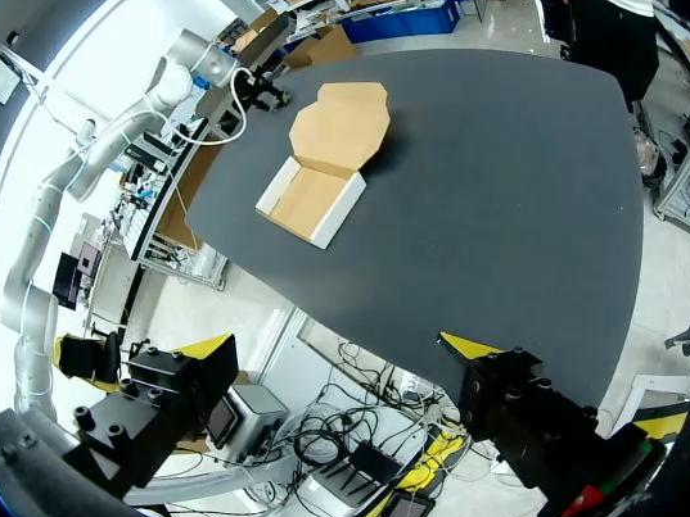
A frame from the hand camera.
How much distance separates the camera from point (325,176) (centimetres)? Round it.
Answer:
54 centimeters
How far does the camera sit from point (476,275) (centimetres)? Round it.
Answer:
33 centimeters
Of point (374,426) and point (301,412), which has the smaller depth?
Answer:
point (374,426)
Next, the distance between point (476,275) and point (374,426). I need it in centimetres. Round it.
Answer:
88 centimeters
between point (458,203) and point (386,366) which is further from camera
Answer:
point (386,366)
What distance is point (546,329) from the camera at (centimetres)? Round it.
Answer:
26 centimeters
